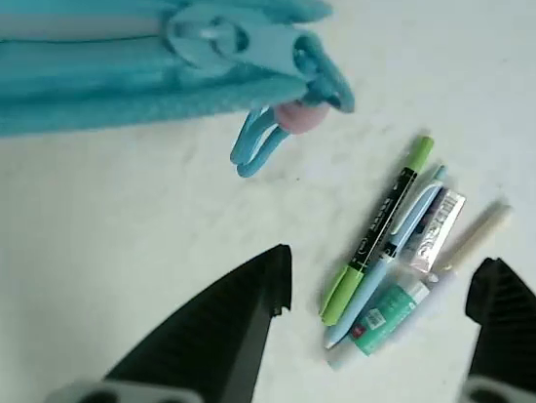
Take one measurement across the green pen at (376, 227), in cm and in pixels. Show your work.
True size: about 14.0 cm
Endpoints: (323, 321), (429, 137)
Apparent size = sqrt((429 - 323)^2 + (321 - 137)^2) = 212 px
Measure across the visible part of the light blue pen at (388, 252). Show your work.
True size: about 14.6 cm
Endpoints: (325, 348), (445, 168)
Apparent size = sqrt((445 - 325)^2 + (348 - 168)^2) = 216 px
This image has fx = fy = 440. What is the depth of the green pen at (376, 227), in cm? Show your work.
Depth = focal length * true size / apparent size = 440 * 14.0 / 212 = 29.1 cm
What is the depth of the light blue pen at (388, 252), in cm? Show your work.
Depth = focal length * true size / apparent size = 440 * 14.6 / 216 = 29.7 cm
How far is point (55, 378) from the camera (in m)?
0.255
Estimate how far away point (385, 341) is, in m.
0.302
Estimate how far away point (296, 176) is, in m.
0.279
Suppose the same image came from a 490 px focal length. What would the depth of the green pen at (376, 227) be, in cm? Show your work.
Depth = focal length * true size / apparent size = 490 * 14.0 / 212 = 32.4 cm
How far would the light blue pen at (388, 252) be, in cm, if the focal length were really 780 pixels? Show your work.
Depth = focal length * true size / apparent size = 780 * 14.6 / 216 = 52.7 cm
